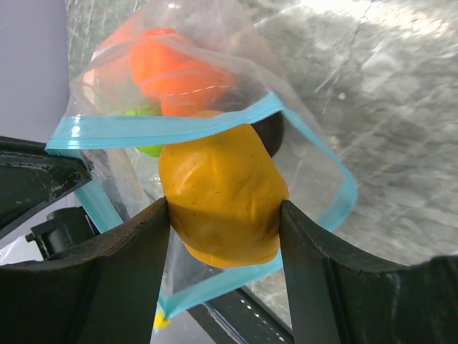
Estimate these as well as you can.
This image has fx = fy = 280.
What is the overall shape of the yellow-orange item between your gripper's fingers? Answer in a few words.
Roughly round, slightly lumpy

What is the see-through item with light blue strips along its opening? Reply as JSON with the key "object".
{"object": "plastic bag"}

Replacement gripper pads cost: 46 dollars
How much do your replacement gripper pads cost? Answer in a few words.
46 dollars

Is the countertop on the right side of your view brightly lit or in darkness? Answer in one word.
Bright

Determine the left-right offset of the spot at column 164, row 129 from the fingertips. Use mm. Return JSON. Use signs: + is left.
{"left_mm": 21}

